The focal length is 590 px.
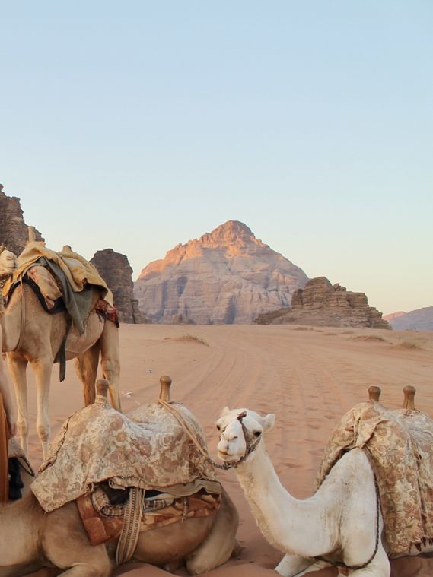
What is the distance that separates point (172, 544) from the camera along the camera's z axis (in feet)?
10.4

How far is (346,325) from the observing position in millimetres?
52812

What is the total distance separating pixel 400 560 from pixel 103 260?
2295 inches

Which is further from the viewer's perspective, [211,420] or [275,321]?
[275,321]

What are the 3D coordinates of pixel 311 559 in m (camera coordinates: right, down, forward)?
(0.54, 1.54, 3.32)

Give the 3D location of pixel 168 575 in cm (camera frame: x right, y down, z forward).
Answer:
(-25, 152, 311)

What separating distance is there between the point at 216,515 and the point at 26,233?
3624cm

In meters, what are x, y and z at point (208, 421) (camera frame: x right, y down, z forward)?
(-0.10, 1.82, 8.02)

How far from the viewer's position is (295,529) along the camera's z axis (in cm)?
288

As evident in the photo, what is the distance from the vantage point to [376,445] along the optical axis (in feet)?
11.2

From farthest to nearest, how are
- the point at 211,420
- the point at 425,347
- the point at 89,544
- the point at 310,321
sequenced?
the point at 310,321
the point at 425,347
the point at 211,420
the point at 89,544

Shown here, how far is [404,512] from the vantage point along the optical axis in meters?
3.35

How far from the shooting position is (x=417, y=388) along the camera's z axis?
12000 mm

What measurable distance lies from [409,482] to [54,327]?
367 cm

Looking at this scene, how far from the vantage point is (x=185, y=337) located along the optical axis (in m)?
25.3

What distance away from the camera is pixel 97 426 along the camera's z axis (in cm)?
310

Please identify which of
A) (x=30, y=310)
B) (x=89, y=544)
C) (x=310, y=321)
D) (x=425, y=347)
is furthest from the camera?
(x=310, y=321)

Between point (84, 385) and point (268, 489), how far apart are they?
4343 mm

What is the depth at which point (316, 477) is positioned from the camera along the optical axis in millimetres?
3646

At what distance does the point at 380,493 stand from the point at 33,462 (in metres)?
3.52

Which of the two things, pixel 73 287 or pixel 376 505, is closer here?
pixel 376 505

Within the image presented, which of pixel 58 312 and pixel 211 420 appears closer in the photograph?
pixel 58 312

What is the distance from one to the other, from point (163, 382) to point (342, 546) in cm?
140
